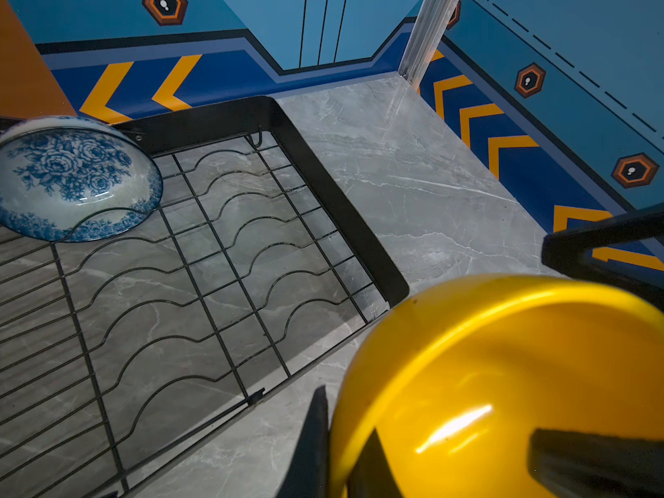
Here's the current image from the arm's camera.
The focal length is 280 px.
So how far away from us is the surface at (382, 82) in this picture, in cm? Return JSON.
=> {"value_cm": 53.8}
So how far away from us is the surface at (304, 350) in this picture, in cm? Return JSON.
=> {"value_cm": 28.6}
So how far away from us is the surface at (129, 177) in this picture, in cm? Return JSON.
=> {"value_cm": 28.9}
